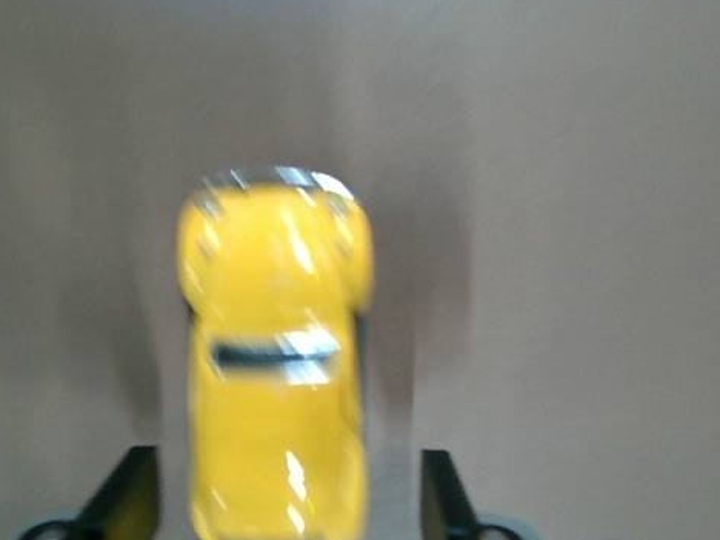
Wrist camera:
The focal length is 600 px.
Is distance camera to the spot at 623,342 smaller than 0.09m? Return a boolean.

false

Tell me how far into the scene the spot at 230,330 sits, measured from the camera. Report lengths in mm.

That's 129mm.

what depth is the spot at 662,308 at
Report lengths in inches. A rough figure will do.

Estimated at 7in.

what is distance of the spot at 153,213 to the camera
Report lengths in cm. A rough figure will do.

Close to 15cm.

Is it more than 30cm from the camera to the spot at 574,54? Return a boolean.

false

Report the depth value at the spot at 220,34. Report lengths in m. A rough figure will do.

Roughly 0.15m.

